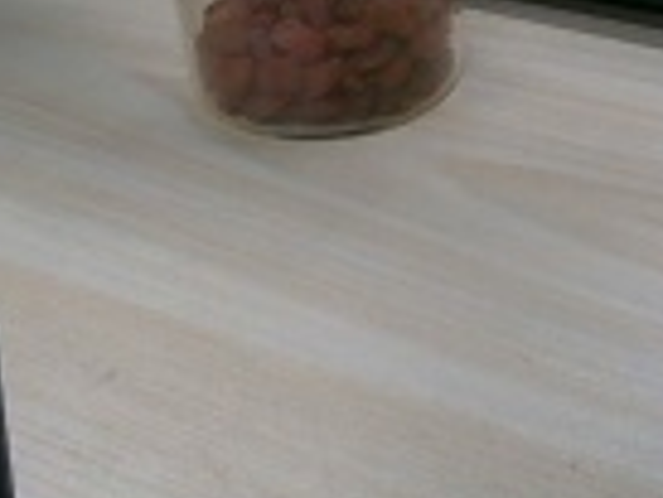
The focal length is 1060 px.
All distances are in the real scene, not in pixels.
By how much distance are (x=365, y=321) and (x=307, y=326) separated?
10 mm

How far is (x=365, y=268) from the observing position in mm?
200

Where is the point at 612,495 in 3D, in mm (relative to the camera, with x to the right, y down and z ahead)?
(42, 37, 154)

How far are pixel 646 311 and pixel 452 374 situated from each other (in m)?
0.04

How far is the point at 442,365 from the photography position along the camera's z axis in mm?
178

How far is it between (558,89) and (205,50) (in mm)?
82

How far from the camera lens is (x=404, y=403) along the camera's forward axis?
17.2 cm

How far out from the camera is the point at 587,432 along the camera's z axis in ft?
0.54

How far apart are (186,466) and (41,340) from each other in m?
0.04

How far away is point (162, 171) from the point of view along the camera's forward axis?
0.763 ft

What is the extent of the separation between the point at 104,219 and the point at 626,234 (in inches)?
4.15

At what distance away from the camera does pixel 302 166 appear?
0.751ft

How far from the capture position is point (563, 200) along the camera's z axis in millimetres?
212

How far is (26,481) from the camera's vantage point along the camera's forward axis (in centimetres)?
16.6

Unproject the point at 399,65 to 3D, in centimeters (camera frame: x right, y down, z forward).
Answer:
(1.5, -4.0, 23.2)

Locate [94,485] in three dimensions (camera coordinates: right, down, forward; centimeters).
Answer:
(-3.7, 3.7, 16.5)

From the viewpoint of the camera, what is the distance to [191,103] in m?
0.25
